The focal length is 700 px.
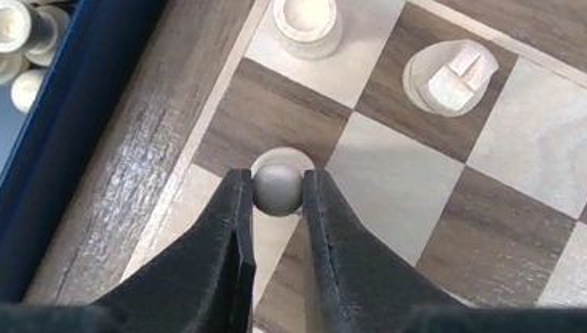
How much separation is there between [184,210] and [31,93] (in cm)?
4.9

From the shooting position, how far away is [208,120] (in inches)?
6.88

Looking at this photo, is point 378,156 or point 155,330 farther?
point 378,156

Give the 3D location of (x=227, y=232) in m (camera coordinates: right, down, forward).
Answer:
(-0.010, 0.010, 0.105)

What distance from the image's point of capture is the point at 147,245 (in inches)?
7.01

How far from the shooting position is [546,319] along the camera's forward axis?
0.035 metres

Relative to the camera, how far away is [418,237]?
0.174 metres

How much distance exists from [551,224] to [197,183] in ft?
0.288

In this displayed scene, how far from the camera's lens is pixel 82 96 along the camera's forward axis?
6.26 inches

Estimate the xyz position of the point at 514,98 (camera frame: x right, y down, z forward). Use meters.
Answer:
(0.054, -0.017, 0.170)

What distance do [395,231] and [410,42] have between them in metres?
0.047

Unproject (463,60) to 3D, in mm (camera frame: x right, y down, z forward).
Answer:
(33, -21, 133)

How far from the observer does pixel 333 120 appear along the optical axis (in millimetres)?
173

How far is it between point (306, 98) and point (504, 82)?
0.049 metres

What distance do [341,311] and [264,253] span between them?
0.329 ft

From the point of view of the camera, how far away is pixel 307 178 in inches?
5.46

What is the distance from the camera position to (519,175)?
0.171 metres

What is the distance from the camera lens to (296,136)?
0.174m

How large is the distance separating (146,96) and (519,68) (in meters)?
0.093
